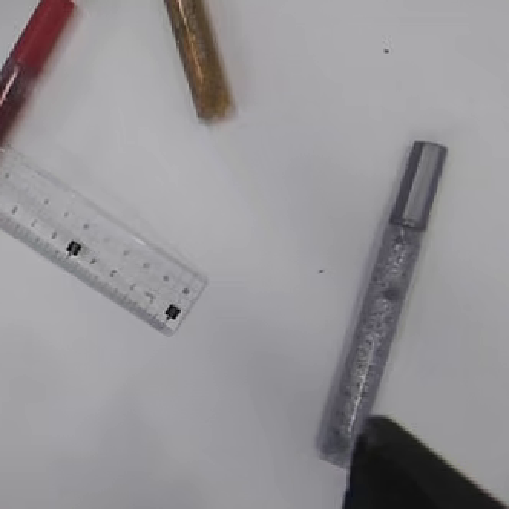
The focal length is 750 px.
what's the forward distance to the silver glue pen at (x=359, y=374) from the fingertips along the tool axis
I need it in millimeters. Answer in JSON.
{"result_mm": 149}
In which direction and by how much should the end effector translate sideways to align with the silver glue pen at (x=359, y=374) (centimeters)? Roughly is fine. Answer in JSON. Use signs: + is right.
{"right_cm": 9}
